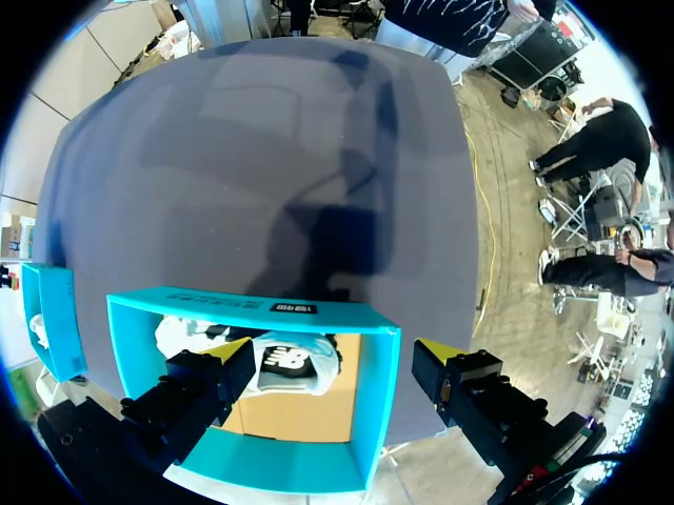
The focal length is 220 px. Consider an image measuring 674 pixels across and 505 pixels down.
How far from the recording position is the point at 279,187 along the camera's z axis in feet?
1.12

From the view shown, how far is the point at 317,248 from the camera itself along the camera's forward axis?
13.61 inches

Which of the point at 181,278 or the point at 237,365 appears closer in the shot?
the point at 237,365

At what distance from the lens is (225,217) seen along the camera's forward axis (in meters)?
0.33

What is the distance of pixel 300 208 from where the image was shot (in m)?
0.34

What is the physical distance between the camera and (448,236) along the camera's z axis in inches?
14.67

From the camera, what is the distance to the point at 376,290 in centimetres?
35.3

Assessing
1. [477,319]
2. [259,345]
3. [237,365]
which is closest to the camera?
[237,365]

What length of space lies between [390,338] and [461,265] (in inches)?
9.70

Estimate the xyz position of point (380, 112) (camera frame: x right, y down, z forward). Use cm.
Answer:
(9.0, -28.9, 36.9)

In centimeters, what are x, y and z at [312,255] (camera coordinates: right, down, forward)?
(-3.6, -0.3, 34.4)

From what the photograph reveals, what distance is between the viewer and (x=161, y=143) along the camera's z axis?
0.32 metres

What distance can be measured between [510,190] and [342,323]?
1845mm

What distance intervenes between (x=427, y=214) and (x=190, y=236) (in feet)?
1.37

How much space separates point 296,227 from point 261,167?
123 millimetres

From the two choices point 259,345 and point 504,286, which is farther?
point 504,286

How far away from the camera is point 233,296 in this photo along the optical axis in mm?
313

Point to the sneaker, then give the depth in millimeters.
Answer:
(290, 363), 285 millimeters
